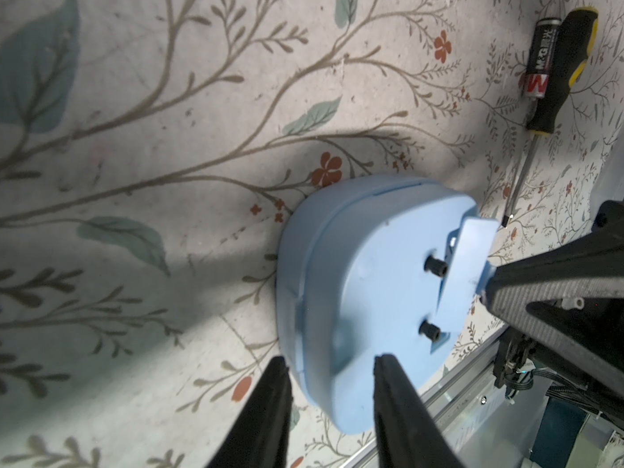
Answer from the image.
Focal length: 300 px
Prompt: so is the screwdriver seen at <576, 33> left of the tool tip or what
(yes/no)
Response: no

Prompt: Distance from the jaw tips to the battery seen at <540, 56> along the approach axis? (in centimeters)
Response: 15.6 cm

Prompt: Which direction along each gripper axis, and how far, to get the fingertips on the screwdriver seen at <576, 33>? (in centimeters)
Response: right 16.8 cm / up 9.2 cm / forward 16.5 cm

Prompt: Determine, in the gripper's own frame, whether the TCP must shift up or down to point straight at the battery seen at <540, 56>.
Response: up

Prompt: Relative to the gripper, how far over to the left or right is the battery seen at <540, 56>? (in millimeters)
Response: right 142 mm

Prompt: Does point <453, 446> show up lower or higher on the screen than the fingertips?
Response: lower

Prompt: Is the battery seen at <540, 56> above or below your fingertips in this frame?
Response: above

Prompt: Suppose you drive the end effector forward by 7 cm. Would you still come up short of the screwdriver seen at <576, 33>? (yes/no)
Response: yes

